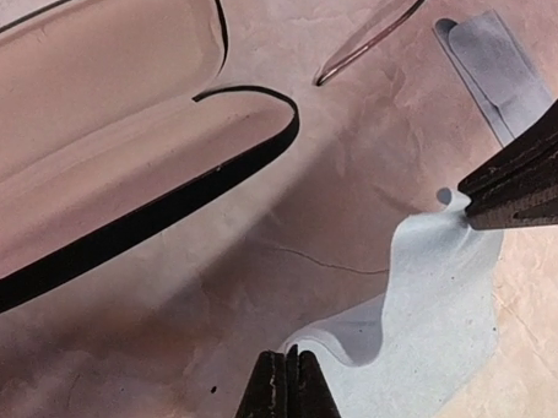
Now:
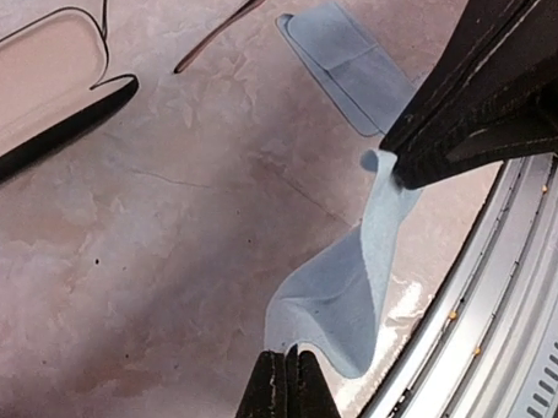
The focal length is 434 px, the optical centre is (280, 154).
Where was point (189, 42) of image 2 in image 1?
[330, 38]
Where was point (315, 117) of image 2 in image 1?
hidden
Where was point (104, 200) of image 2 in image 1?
[221, 291]
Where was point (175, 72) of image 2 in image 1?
[317, 85]
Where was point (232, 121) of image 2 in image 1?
[397, 172]
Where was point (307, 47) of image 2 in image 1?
[472, 70]
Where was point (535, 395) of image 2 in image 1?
out of view
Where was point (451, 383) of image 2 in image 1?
out of view
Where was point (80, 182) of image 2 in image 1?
[179, 257]
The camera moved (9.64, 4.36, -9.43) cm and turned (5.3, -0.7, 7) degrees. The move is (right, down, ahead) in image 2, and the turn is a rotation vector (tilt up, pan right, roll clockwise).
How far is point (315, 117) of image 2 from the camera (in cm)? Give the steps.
In image 1: hidden, so can't triangulate
Estimated depth: about 31.9 cm
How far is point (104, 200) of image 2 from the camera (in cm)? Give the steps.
In image 1: (221, 291)
Lens distortion: too large to triangulate
Estimated depth: about 25.7 cm
